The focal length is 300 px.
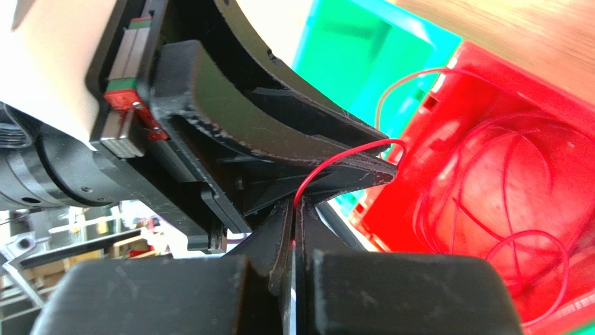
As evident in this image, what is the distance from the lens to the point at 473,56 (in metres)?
0.148

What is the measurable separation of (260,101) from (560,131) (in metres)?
0.191

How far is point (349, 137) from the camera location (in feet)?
0.474

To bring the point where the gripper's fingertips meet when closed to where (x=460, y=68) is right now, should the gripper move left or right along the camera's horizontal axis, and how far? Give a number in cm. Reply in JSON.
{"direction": "right", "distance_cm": 8.7}

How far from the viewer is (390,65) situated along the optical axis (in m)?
0.270

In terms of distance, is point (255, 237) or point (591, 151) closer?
point (255, 237)

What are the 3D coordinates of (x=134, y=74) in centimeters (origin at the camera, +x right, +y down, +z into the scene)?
(-3.8, -2.2, 7.0)

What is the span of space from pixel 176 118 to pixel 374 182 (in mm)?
106

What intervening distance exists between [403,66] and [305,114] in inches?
6.78

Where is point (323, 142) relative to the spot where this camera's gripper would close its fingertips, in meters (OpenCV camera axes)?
(0.013, -0.027, -0.027)

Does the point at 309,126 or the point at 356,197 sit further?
the point at 356,197

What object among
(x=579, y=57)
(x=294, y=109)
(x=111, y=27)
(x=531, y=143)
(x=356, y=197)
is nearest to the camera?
(x=111, y=27)

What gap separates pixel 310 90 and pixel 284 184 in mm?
43

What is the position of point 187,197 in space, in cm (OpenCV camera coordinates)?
(-4.0, 1.2, 11.4)

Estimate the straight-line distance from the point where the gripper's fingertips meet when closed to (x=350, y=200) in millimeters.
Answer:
118

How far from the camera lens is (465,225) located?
0.781 ft

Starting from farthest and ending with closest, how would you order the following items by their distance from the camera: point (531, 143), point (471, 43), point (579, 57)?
point (531, 143)
point (579, 57)
point (471, 43)

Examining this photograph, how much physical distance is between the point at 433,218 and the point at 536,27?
0.153 meters

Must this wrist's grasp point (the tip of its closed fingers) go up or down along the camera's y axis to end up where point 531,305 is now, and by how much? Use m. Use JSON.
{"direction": "down", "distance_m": 0.070}

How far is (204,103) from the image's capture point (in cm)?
7.4

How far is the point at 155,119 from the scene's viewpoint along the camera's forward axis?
7.1 cm

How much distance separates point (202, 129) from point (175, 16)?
0.038 meters

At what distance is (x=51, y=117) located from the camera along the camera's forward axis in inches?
2.71

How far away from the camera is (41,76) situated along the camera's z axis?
62mm

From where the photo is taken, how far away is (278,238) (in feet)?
0.293

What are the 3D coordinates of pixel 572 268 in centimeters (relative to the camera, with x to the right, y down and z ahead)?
(17.4, 6.4, 18.5)

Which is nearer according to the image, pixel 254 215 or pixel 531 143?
pixel 254 215
